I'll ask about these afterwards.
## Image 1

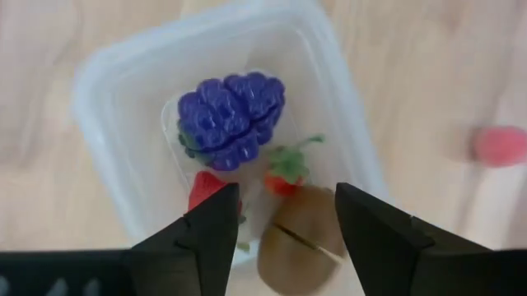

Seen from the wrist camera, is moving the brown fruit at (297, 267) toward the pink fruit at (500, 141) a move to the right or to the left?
right
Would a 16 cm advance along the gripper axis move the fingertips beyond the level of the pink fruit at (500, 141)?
yes
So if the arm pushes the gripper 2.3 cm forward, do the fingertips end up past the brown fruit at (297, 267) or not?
yes
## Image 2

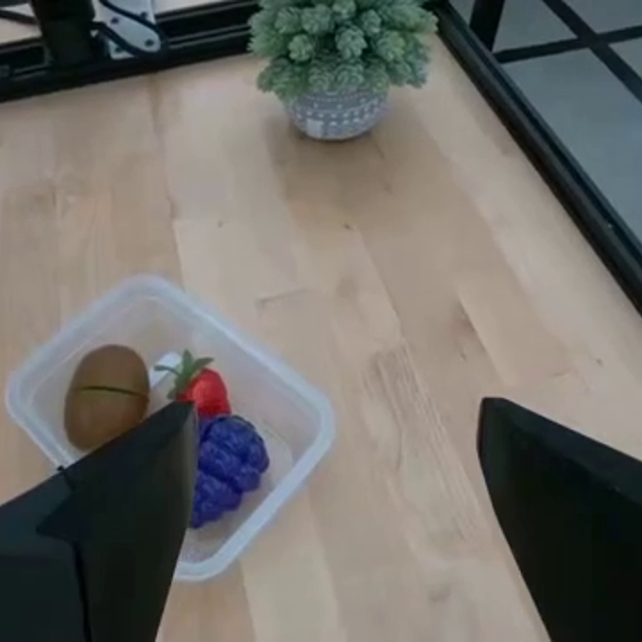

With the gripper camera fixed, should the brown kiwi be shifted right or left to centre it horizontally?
right
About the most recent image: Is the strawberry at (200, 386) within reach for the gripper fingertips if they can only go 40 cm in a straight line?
yes
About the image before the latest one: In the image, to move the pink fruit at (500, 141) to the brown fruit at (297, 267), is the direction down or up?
down
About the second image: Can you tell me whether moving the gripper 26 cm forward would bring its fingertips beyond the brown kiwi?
yes
